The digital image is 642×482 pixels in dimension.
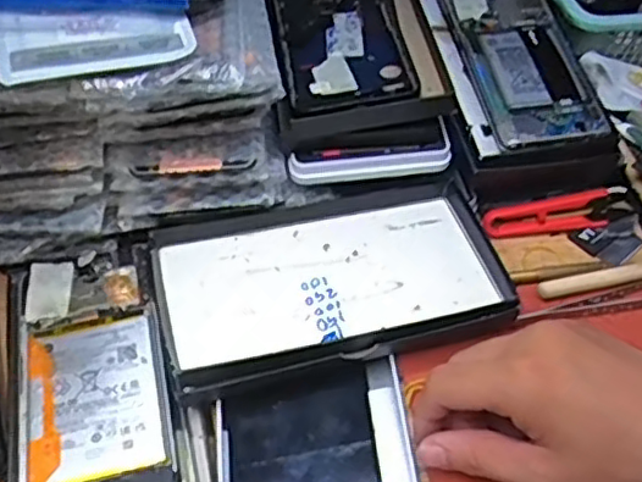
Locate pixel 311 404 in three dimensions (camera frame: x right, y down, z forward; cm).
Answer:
(-0.5, 8.8, 39.9)

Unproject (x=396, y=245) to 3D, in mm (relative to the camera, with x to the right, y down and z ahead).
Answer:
(46, 3, 452)

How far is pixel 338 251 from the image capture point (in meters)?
0.449

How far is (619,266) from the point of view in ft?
1.470

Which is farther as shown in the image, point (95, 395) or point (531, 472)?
point (95, 395)

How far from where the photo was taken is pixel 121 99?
38.0 cm

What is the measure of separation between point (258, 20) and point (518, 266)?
218 millimetres

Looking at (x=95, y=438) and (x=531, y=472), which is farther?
(x=95, y=438)

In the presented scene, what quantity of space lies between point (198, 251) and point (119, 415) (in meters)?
0.109

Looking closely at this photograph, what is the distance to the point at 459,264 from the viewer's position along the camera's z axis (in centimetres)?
44.5

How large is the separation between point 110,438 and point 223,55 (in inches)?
7.86

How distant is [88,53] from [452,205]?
0.752ft

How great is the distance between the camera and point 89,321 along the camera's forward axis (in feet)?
1.380

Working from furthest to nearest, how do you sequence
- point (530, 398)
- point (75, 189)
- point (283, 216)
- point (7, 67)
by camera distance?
point (283, 216) > point (75, 189) > point (7, 67) > point (530, 398)

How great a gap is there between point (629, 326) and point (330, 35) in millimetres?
263

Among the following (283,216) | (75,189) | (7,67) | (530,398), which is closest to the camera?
(530,398)

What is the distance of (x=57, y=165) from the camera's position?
16.04 inches

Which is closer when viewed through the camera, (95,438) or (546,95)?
(95,438)

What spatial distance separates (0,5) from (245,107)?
12.9cm

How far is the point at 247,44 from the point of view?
39.5 cm

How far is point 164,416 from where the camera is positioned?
1.249 ft

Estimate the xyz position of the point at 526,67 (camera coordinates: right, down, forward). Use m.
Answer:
(0.136, -0.115, 0.490)

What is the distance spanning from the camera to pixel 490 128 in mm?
476
